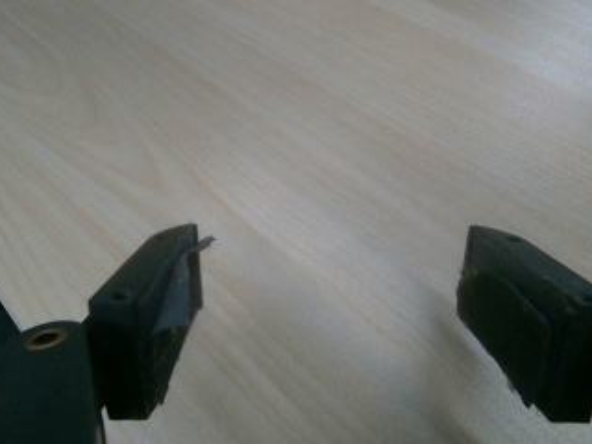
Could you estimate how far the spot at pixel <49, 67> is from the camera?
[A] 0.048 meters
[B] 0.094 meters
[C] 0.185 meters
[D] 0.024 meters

[C] 0.185 meters

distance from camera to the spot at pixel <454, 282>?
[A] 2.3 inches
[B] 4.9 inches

[B] 4.9 inches

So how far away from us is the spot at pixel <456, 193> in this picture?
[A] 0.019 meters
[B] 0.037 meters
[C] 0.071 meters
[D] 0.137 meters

[D] 0.137 meters

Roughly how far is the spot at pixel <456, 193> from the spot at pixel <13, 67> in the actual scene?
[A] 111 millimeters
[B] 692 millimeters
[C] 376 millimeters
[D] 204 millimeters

[D] 204 millimeters

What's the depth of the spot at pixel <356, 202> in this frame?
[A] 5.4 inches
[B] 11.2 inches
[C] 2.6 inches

[A] 5.4 inches

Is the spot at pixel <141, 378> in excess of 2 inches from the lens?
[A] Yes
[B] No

[A] Yes

